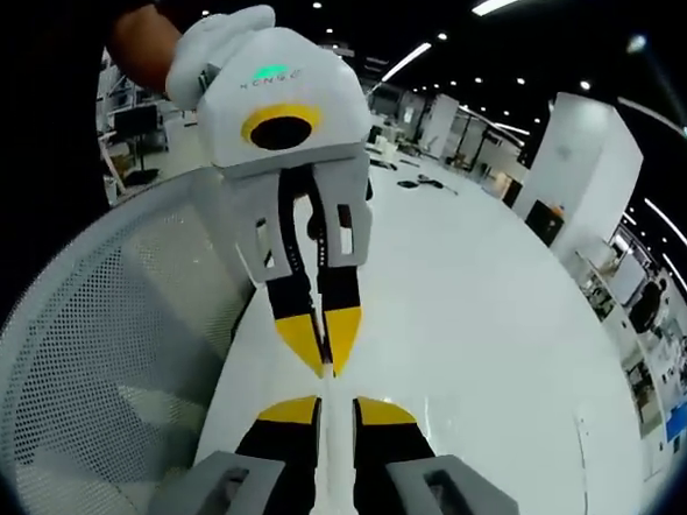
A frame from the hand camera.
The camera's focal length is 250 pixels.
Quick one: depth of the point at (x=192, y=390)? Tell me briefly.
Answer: That's 17.6 cm.
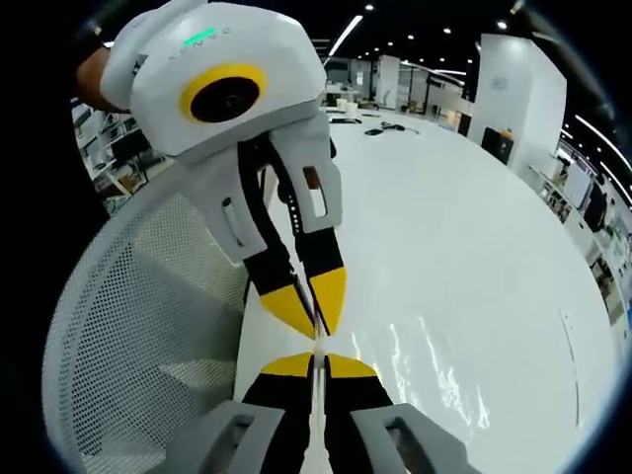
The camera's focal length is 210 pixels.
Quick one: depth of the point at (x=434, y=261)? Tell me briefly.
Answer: That's 27.7 cm.
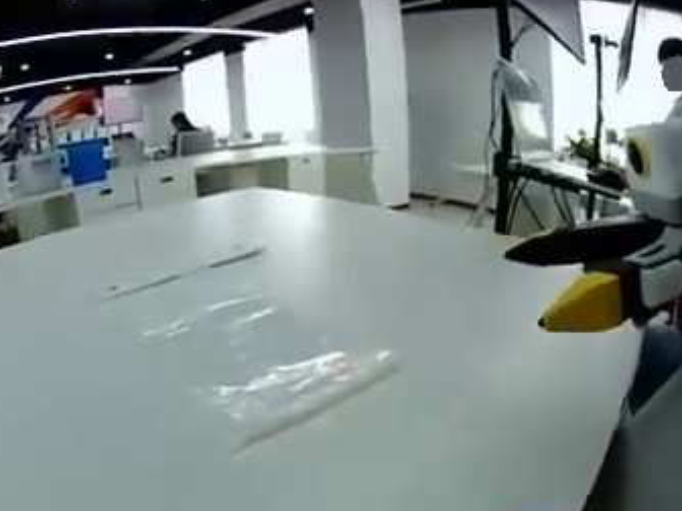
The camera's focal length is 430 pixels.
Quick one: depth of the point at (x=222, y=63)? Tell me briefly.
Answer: That's 647.7 cm.
